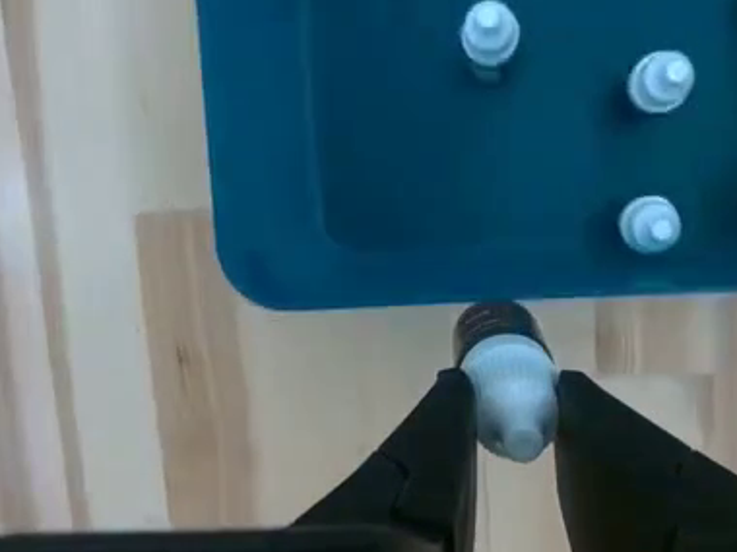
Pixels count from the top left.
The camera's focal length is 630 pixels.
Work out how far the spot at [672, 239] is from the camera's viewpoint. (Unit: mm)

Roughly 185 millimeters

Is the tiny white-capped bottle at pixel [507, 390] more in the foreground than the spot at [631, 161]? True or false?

True

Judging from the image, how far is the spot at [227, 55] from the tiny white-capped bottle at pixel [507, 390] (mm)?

Roughly 135 millimeters

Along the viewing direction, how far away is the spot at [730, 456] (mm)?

Roughly 222 millimeters

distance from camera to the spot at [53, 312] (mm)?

Roughly 281 millimeters

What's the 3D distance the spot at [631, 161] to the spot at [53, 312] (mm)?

Roughly 241 millimeters

